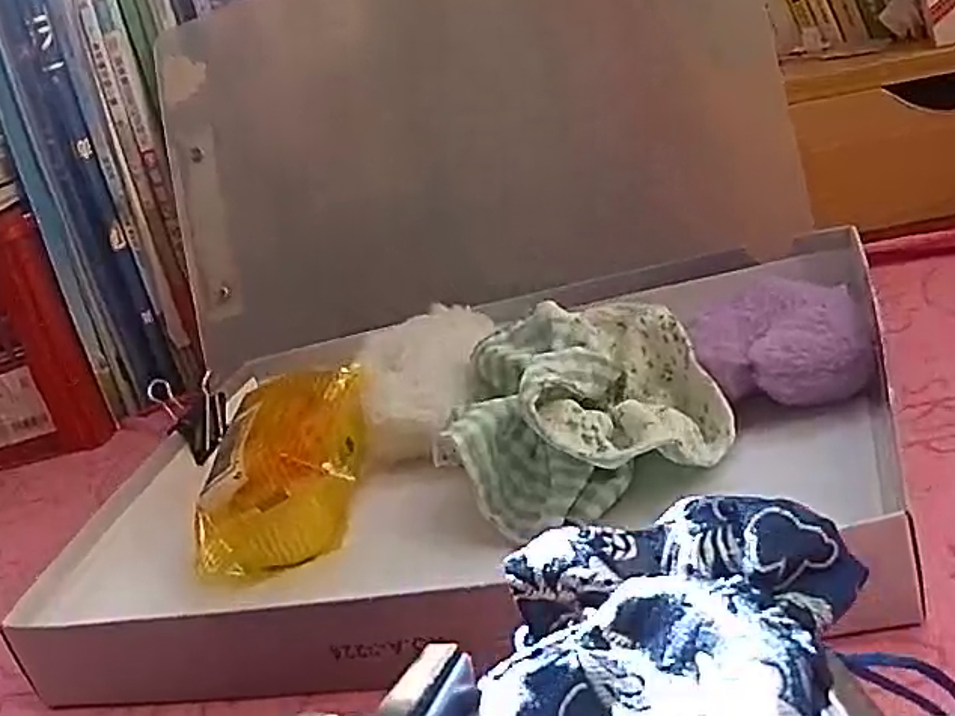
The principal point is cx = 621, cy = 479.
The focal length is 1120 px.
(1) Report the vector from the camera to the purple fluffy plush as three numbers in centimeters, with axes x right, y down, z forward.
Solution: (5.6, -2.2, 39.5)
